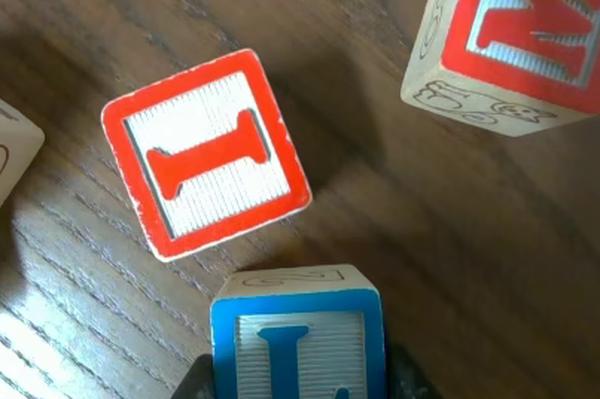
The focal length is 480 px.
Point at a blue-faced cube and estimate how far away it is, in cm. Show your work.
Position in the image: (297, 316)
Endpoints: (214, 369), (385, 358)
Size in the image = √((385 − 214)² + (369 − 358)²) = 171 px
Real size ≈ 3.0 cm
Distance from the camera = focal length × real size / size in the image = 480 × 3.0 / 171 = 8.4 cm
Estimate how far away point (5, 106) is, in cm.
11.0
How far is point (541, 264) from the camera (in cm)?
11.7
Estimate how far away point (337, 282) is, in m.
0.092
